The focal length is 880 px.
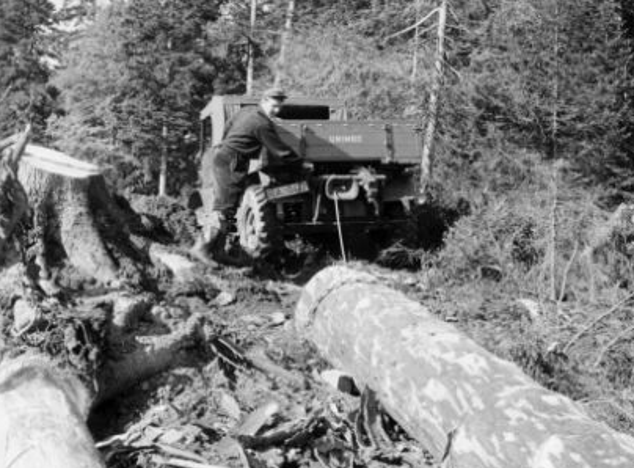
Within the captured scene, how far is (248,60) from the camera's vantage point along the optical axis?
30671mm

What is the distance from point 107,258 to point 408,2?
13917 mm

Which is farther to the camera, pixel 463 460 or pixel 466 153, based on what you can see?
pixel 466 153

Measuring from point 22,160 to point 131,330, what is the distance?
308 cm

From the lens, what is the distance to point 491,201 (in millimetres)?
12019

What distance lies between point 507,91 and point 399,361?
15.3 meters

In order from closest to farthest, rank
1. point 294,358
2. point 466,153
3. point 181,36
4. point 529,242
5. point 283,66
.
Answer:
point 294,358
point 529,242
point 466,153
point 283,66
point 181,36

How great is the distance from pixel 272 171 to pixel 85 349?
5214 mm

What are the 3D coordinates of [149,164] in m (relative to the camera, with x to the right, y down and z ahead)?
(-5.76, -2.40, 30.52)

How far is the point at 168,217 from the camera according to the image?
37.5 ft

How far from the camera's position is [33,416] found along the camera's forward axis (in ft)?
13.9

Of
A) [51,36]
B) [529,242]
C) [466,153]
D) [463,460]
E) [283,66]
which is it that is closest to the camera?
[463,460]

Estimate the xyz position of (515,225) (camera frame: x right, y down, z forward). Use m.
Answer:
(2.32, -0.10, 10.20)

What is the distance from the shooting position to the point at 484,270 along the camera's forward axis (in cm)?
977

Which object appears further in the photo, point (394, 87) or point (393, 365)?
point (394, 87)

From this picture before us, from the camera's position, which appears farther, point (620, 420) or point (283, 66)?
point (283, 66)

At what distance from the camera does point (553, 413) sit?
14.2 ft

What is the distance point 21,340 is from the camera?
16.6 ft

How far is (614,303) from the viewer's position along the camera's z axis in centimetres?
758

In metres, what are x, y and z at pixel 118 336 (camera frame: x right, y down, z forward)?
(-1.27, 0.66, 5.62)

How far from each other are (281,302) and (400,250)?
2559 mm

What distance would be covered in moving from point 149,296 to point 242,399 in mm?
1411

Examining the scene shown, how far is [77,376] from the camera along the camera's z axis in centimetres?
496
